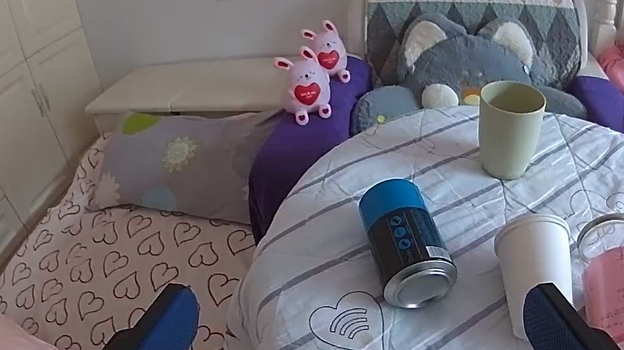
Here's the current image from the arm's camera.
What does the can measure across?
6.0 centimetres
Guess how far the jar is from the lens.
25.6 centimetres
